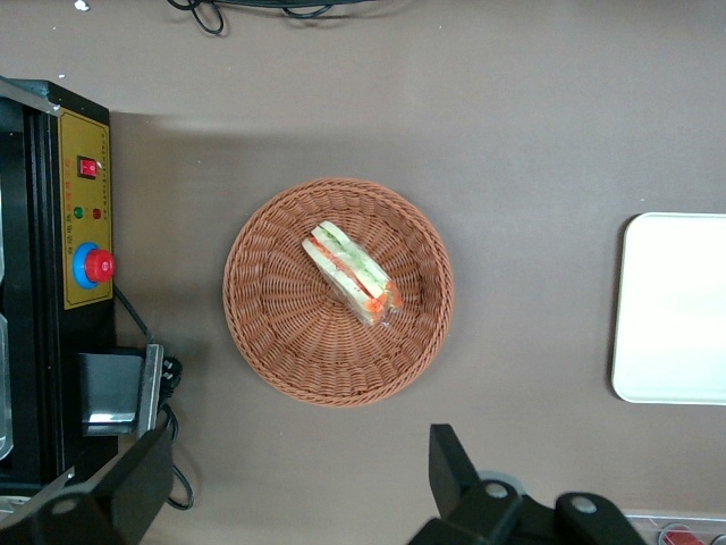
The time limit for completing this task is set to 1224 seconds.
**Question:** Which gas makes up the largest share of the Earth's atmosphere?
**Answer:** Nitrogen

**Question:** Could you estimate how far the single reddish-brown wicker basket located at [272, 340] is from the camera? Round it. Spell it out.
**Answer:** Sixty centimetres

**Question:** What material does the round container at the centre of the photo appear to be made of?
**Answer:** Woven wicker

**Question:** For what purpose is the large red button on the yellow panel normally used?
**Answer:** It is normally used to stop the machine quickly in an emergency.

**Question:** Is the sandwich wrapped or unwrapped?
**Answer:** The sandwich is wrapped in clear plastic.

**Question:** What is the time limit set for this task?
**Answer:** 1224 seconds

